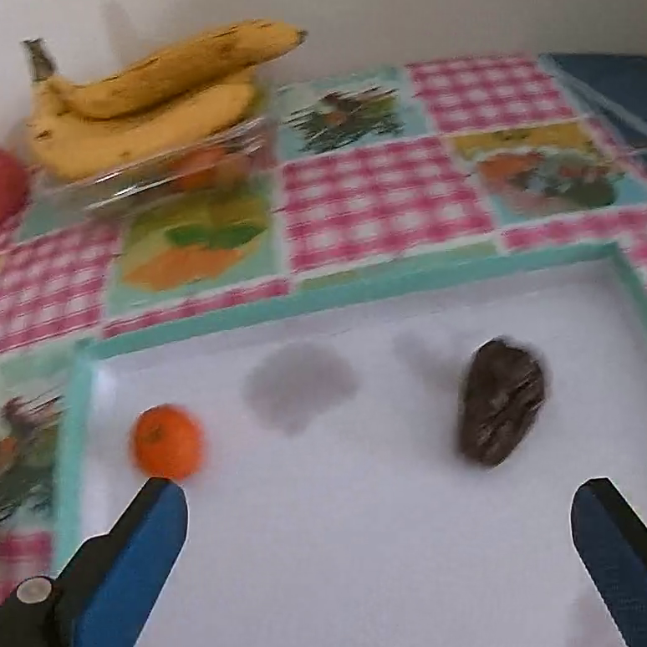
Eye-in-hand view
Prompt: If I crop a thin strip at a time from the right side, which of the dark wrinkled fruit at (505, 377) or the orange at (166, 434) stays in the picture longer?
(A) the orange (B) the dark wrinkled fruit
Response: (A) the orange

Prompt: Looking at a see-through print of this image from the printed side, is the orange at (166, 434) to the right or left of the dark wrinkled fruit at (505, 377)?
(A) left (B) right
Response: (A) left

